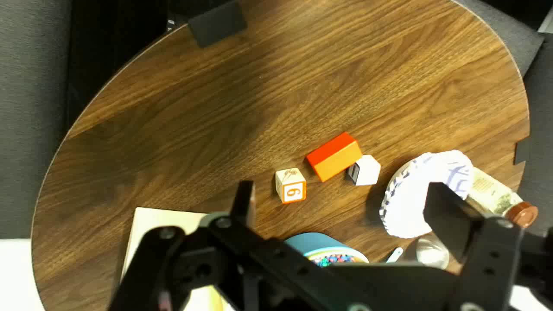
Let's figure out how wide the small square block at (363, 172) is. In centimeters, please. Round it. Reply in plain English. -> 4 cm
